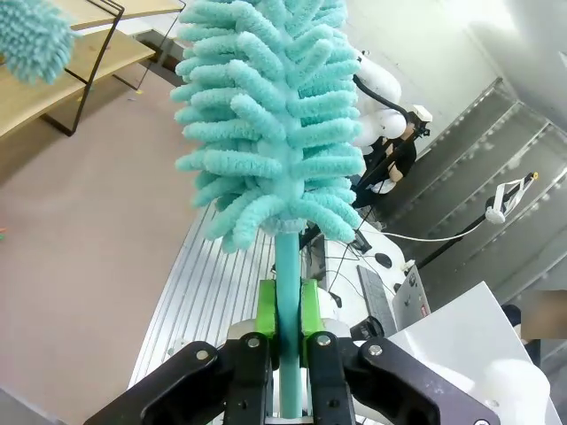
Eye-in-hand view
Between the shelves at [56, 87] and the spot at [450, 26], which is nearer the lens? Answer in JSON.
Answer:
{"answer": "shelves at [56, 87]"}
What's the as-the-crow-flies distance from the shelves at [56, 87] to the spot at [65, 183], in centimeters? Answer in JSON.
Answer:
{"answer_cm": 21.9}
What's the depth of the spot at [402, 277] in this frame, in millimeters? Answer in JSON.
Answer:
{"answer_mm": 1485}
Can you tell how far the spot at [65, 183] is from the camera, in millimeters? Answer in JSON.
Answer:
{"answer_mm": 604}
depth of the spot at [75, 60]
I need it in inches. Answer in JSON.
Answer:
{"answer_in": 24.7}
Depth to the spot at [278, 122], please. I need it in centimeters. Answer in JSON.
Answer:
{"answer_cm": 10.4}
